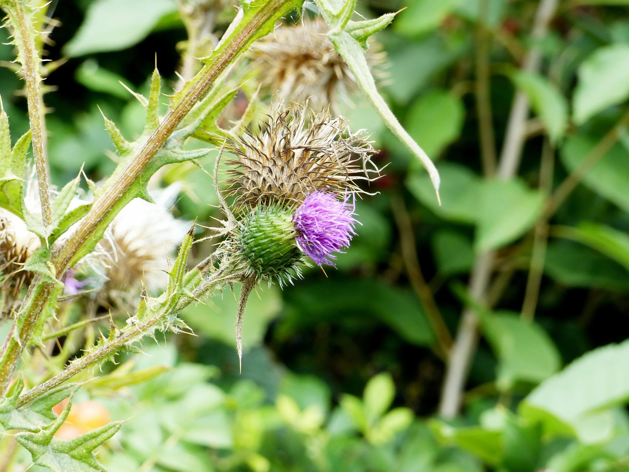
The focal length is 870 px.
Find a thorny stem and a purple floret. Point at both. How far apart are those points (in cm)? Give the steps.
Thorny stem: at (131, 334), depth: about 24.2 cm
Purple floret: at (324, 226), depth: about 26.8 cm
Gap across the image: about 6.2 cm
Depth gap = 26.8 - 24.2 = 2.6 cm
Total distance = sqrt(gap across the image^2 + depth gap^2) = sqrt(6.2^2 + 2.6^2) = 6.7 cm
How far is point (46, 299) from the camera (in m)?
0.241
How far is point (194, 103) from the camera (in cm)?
24.1
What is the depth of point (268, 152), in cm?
28.1
